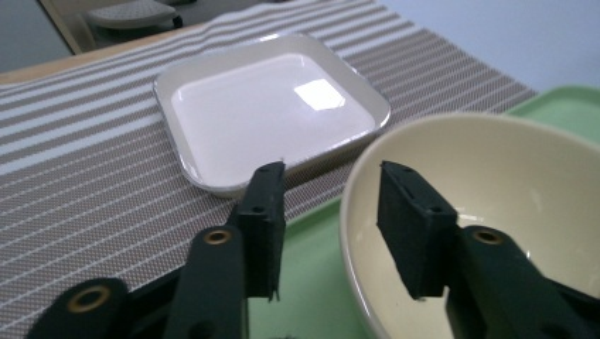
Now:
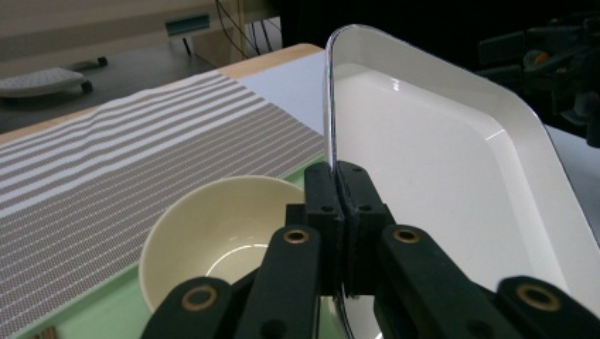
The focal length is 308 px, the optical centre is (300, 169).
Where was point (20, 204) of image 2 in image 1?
[133, 123]
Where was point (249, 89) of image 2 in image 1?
[391, 11]
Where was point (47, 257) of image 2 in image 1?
[165, 194]
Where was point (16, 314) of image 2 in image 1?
[135, 262]
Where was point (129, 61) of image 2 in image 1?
out of view
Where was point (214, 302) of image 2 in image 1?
on the gripper
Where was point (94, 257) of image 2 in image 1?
[220, 204]
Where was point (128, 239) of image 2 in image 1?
hidden
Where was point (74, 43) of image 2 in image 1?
out of view
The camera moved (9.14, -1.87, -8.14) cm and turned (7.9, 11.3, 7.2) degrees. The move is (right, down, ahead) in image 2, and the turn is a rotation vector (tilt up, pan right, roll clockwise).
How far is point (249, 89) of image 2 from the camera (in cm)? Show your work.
Match in image 1: (391, 11)
Lens distortion: small
Corrected for the turn = (391, 11) rotated by (-7.9, -11.3, -7.2) degrees = (309, 60)
Disparity in x = 309 - 249 = 60 px
Pixels from centre = 309 - 300 = 9 px
Depth = (focal length * move right - pixels from centre * move ahead) / disparity = (308 * 9.14 - 9 * (-8.14)) / 60 = (2815.12 - (-73.26)) / 60 = 2888.38 / 60 = 48.1 cm
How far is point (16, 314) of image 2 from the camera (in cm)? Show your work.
Match in image 1: (135, 262)
Lens distortion: small
Corrected for the turn = (135, 262) rotated by (-7.9, -11.3, -7.2) degrees = (51, 357)
Disparity in y = 357 - 314 = 43 px
Pixels from centre = 357 - 169 = 188 px
Depth = (focal length * move down - pixels from centre * move ahead) / disparity = (308 * (-1.87) - 188 * (-8.14)) / 43 = (-575.96 - (-1530.32)) / 43 = 954.36 / 43 = 22.2 cm
